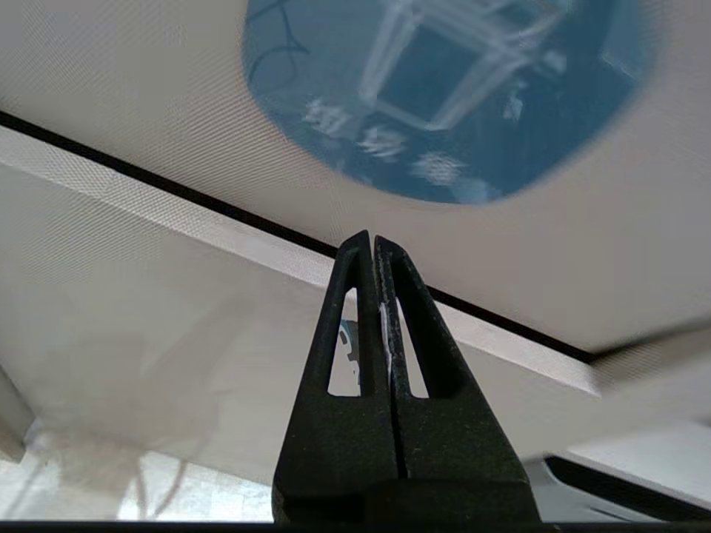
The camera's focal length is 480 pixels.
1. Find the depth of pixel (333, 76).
roughly 11.9 cm
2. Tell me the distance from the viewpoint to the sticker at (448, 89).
roughly 11.8 cm
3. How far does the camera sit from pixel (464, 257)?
roughly 18.0 cm
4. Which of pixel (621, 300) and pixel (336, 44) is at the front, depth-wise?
pixel (336, 44)
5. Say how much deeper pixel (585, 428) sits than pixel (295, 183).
roughly 10.7 cm
